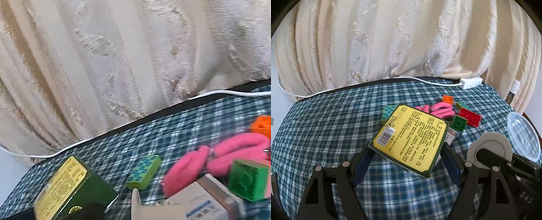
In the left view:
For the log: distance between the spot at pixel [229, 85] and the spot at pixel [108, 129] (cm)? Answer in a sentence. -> I get 34.3 centimetres.
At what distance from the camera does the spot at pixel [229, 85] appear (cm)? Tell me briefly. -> Looks like 46.2 centimetres.
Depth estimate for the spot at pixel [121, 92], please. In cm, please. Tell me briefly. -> 56.4 centimetres from the camera.
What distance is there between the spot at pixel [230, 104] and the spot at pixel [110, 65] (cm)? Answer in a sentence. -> It comes to 28.2 centimetres.
